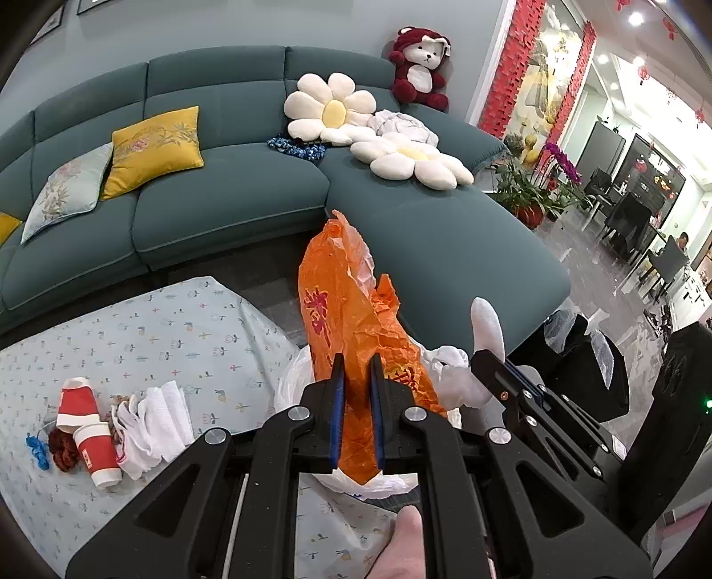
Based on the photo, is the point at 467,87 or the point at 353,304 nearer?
the point at 353,304

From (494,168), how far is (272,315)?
5.235 feet

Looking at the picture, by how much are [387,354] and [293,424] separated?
76 millimetres

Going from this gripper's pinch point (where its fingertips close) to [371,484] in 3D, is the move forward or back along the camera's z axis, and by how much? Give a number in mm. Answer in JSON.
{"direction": "forward", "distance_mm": 132}

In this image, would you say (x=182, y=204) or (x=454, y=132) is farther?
(x=454, y=132)

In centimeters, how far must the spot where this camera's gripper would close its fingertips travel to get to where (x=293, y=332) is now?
84.0

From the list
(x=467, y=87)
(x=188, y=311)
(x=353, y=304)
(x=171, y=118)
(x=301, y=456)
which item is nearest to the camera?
(x=301, y=456)

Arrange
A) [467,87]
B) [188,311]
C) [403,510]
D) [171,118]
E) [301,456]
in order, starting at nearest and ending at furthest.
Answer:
[301,456], [403,510], [188,311], [171,118], [467,87]

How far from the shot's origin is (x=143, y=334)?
1.169ft

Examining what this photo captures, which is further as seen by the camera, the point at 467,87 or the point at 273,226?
the point at 467,87

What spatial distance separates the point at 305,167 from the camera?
926mm

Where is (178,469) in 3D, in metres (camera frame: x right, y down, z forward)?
(-0.047, 0.048, 0.049)

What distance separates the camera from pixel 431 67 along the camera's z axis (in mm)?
1274

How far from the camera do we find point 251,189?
79.4cm

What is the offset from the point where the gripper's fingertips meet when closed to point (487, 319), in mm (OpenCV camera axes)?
(82, -16, 28)

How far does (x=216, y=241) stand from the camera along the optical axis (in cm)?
80.0

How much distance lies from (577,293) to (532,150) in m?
1.298

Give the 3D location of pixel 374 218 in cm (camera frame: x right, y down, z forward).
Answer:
(5.1, -20.8, 78.5)

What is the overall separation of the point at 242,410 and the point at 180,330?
0.576 feet

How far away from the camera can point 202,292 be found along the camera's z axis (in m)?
0.439

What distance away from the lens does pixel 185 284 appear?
1.455 feet

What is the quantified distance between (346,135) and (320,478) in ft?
4.244

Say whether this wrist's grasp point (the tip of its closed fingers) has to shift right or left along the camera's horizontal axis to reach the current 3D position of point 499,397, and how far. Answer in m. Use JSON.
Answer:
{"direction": "right", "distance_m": 0.082}

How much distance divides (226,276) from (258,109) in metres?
0.796

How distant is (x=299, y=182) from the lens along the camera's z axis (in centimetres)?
87.5

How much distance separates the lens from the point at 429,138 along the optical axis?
1259mm

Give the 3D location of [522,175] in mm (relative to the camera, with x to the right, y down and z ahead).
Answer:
(1085, -748, 1455)
